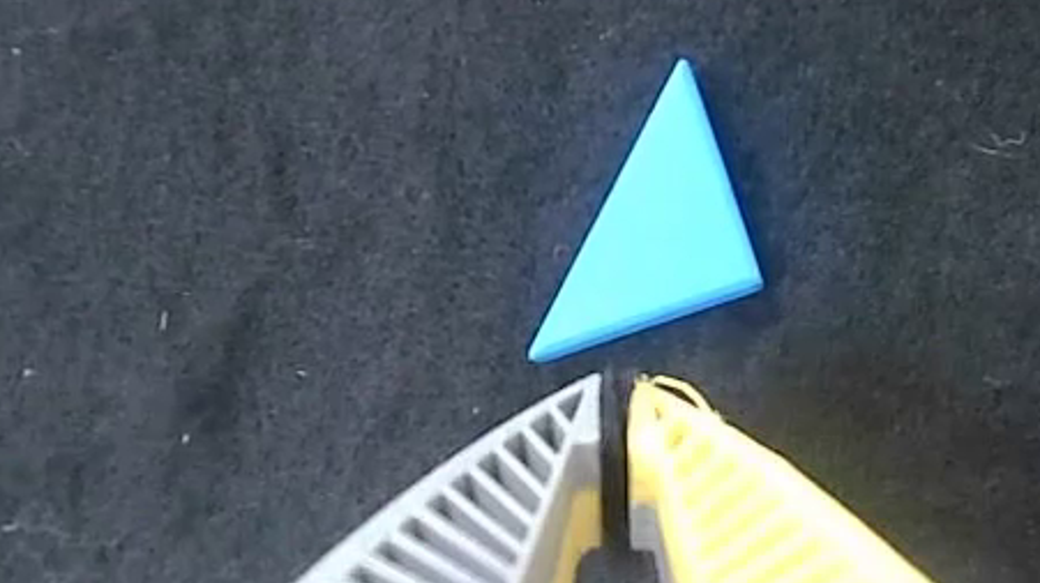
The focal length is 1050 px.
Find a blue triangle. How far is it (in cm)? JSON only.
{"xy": [651, 222], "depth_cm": 14.0}
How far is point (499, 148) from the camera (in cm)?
15.6
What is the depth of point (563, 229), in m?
0.15
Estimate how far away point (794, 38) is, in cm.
15.1
